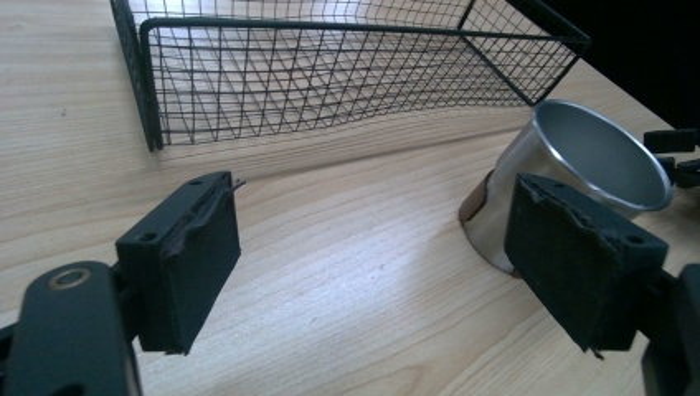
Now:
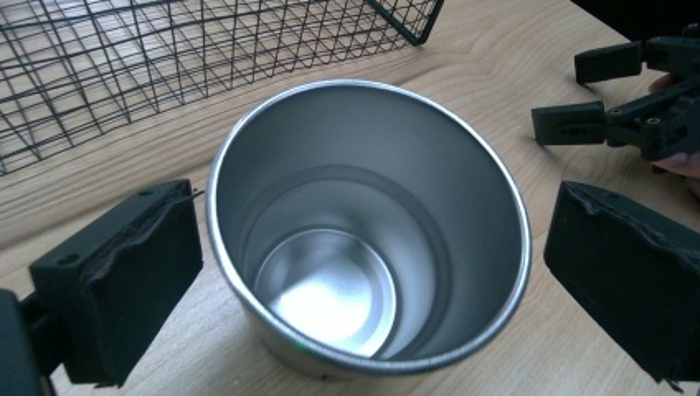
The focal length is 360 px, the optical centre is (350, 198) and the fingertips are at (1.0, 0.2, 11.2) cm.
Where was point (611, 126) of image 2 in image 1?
[682, 172]
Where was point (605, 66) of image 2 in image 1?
[668, 142]
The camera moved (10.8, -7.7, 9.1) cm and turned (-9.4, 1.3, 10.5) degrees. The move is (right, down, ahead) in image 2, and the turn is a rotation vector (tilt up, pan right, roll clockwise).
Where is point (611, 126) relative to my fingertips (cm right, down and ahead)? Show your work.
Same point in image 1: (682, 172)
Lens distortion: small
With the camera's turn undone = (682, 172) rotated by (9.4, -1.3, -10.5) degrees = (664, 51)
Shift in y = 51 - 126 = -75 px
Pixels from centre = 51 - 198 = -147 px
Depth = (focal length × move down - pixels from centre × move ahead) / shift = (360 × (-7.7) - (-147) × 9.1) / (-75) = (-2772 - (-1337.7)) / (-75) = -1434.3 / (-75) = 19.1 cm
Right of the camera ≈ 14.1 cm
Down from the camera ≈ -3.9 cm
From the fingertips = (right, down, depth) - fingertips = (14.1, -3.9, 19.1) - (1.0, 0.2, 11.2) = (13.1, -4.1, 7.9) cm
Would the fingertips close on that exact spot? no
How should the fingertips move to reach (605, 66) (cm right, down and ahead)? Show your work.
Same point in image 1: (668, 142)
Lens distortion: small
With the camera's turn undone = (668, 142) rotated by (9.4, -1.3, -10.5) degrees = (649, 22)
Shift in x = 649 - 605 = 44 px
Pixels from centre = 649 - 350 = 299 px
Depth = (focal length × move right - pixels from centre × move ahead) / shift = (360 × 10.8 - 299 × 9.1) / 44 = (3888 - 2720.9) / 44 = 1167.1 / 44 = 26.5 cm
Right of the camera ≈ 19.0 cm
Down from the camera ≈ -9.9 cm
From the fingertips = (right, down, depth) - fingertips = (19.0, -9.9, 26.5) - (1.0, 0.2, 11.2) = (18.0, -10.1, 15.3) cm
Would the fingertips close on that exact spot? no
